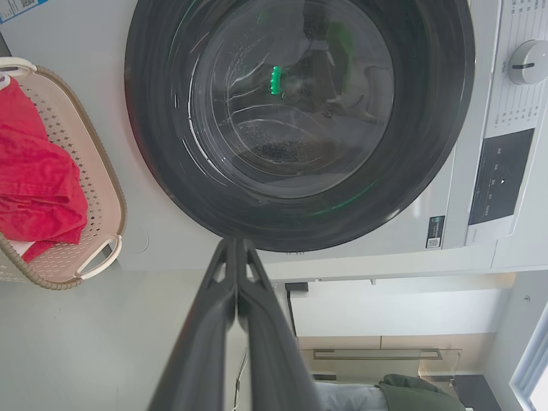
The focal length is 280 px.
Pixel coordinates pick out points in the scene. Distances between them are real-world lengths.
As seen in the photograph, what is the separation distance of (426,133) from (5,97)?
1.725ft

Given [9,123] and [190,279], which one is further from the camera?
[190,279]

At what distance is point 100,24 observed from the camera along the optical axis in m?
0.362

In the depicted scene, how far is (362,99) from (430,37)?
0.350 feet

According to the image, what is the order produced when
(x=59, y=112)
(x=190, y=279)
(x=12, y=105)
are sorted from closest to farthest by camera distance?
(x=12, y=105) < (x=59, y=112) < (x=190, y=279)

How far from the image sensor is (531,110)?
373mm

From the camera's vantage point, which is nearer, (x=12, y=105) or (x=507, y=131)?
(x=12, y=105)

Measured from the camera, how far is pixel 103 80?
1.301 ft

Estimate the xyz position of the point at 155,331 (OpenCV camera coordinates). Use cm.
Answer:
(-33.4, 36.1, 76.4)

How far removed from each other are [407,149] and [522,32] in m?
0.174

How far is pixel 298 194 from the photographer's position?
1.553 feet

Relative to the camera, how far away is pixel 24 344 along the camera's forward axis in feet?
1.252

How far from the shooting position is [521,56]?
33.6cm

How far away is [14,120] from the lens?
11.66 inches

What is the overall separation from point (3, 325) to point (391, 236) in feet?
2.019

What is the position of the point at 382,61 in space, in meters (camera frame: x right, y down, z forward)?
(0.148, -0.198, 0.396)

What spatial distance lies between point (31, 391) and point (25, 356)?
0.055 metres

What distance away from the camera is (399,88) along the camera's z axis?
0.390 m

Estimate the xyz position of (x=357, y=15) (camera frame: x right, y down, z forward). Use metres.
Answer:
(0.110, -0.252, 0.374)

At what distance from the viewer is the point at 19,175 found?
32.2 centimetres

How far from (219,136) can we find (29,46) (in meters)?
0.328

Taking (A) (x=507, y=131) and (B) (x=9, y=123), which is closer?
(B) (x=9, y=123)

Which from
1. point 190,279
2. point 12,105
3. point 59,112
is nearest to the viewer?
point 12,105
